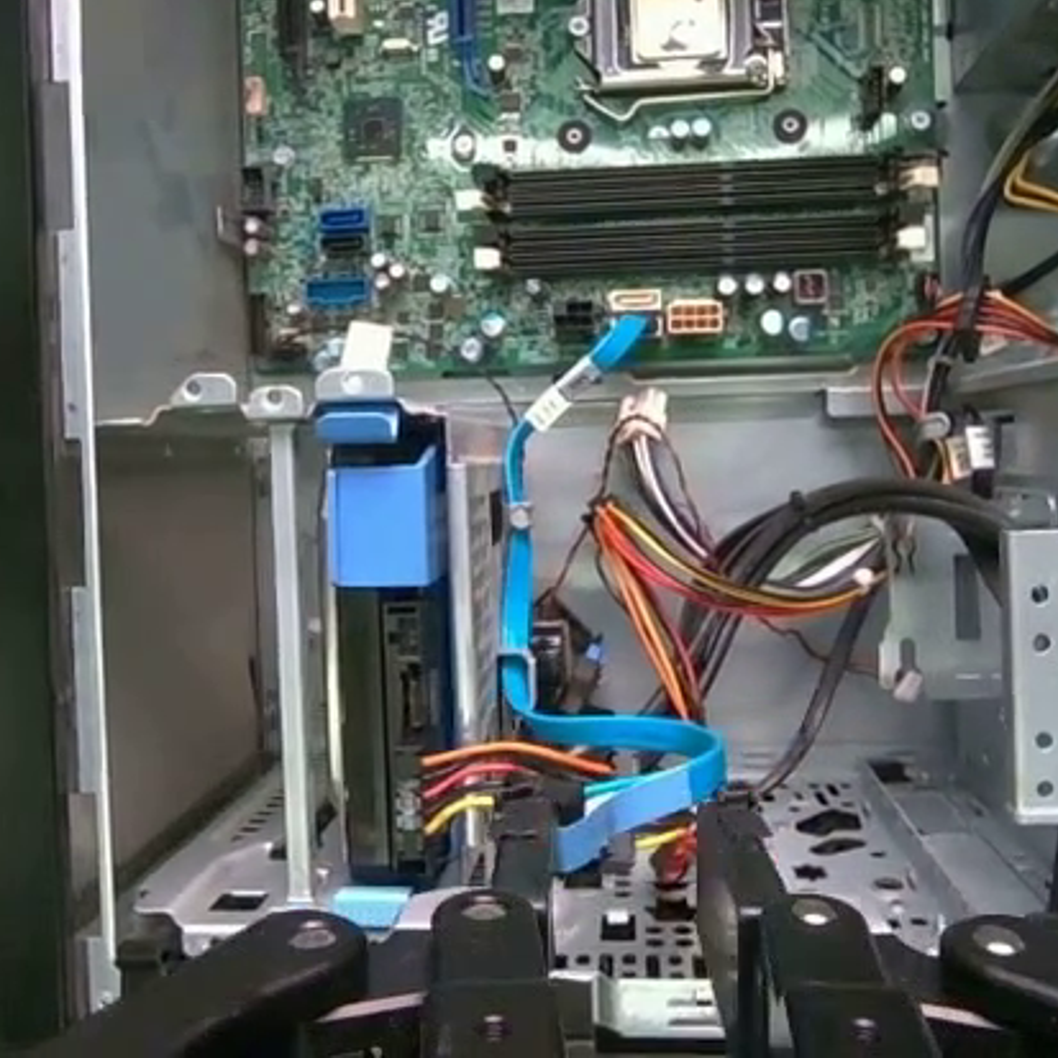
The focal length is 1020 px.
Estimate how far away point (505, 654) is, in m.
0.291
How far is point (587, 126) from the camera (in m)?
0.362
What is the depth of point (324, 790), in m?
0.234
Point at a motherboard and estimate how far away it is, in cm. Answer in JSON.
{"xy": [580, 78], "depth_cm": 36.2}
